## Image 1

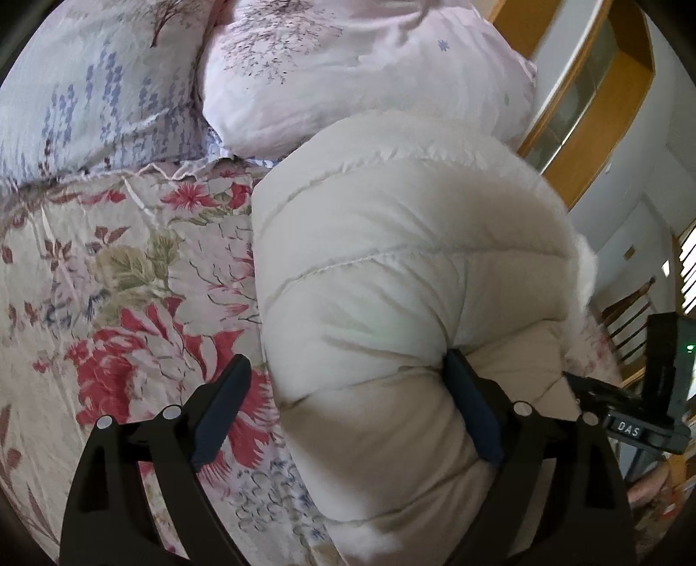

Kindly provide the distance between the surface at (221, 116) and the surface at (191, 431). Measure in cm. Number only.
26.1
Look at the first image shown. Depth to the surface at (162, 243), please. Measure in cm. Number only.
16.0
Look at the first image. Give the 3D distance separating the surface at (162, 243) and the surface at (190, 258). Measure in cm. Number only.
2.8
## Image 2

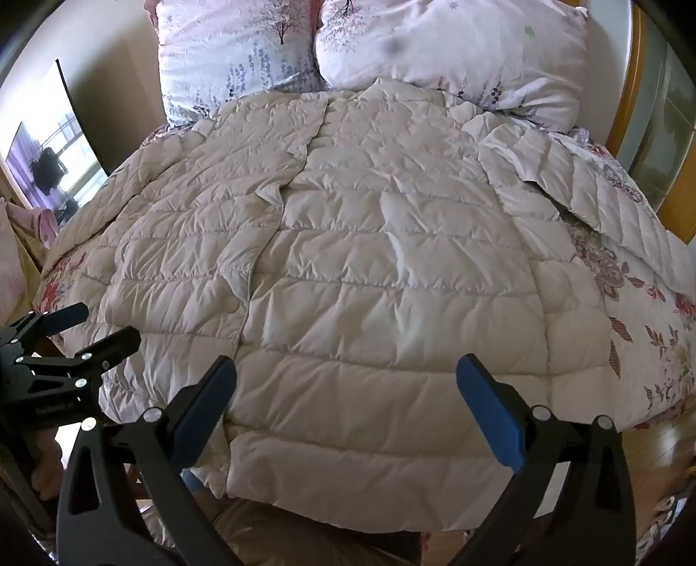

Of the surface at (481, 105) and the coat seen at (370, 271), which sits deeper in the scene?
surface at (481, 105)
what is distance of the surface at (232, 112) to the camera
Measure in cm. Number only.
38.7
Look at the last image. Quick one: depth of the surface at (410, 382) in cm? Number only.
12.0
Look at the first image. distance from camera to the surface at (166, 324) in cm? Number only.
13.1
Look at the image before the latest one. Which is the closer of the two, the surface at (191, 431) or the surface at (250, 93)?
surface at (191, 431)
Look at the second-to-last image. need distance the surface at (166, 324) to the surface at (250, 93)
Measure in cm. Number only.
21.1
